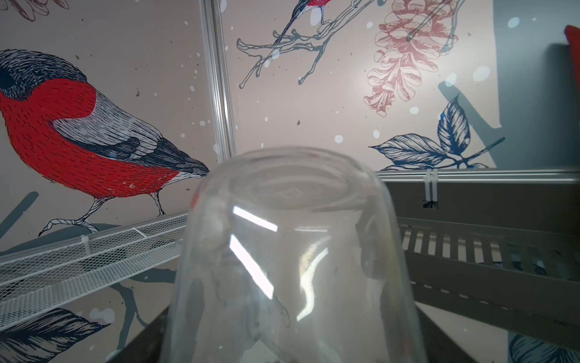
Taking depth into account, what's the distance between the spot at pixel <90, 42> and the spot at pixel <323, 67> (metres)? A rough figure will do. approx. 0.44 metres
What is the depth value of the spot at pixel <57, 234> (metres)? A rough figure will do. approx. 0.34 metres
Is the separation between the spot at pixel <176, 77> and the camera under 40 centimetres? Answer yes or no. no
